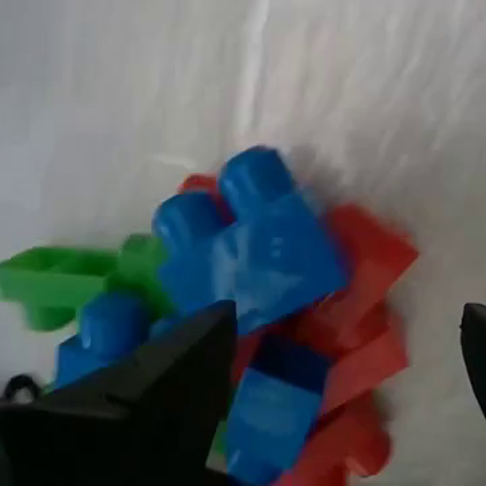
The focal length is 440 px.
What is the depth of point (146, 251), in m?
0.204
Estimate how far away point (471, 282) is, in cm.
20.7
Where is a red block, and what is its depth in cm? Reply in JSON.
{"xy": [367, 365], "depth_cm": 19.0}
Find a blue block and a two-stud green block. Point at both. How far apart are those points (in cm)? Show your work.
Blue block: at (262, 262), depth ≈ 15.3 cm
Two-stud green block: at (53, 277), depth ≈ 20.9 cm
Offset across the image ≈ 10.6 cm
Depth offset = 20.9 - 15.3 = 5.6 cm
Total distance = √(offset across the image² + depth offset²) = √(10.6² + 5.6²) = 12.0 cm
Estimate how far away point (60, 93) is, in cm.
22.2
